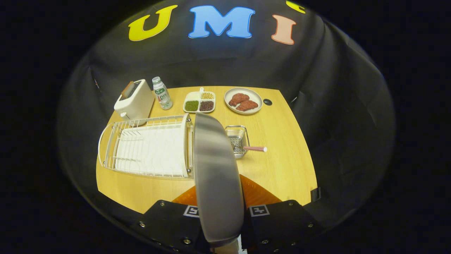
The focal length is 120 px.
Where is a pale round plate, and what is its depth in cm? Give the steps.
Position in the image: (254, 97)
Opposite edges: (224, 94), (261, 107)
Span in the image = sqrt((261 - 224)^2 + (107 - 94)^2) = 39 px
Physical span: about 20.6 cm
Depth = focal length * physical span / span in the image = 120 * 20.6 / 39 = 63.4 cm
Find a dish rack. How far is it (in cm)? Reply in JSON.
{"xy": [149, 148], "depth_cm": 39.1}
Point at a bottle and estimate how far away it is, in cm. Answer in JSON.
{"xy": [160, 89], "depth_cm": 40.1}
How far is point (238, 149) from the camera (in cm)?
42.5
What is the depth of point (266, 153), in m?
0.440
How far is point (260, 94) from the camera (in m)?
0.651
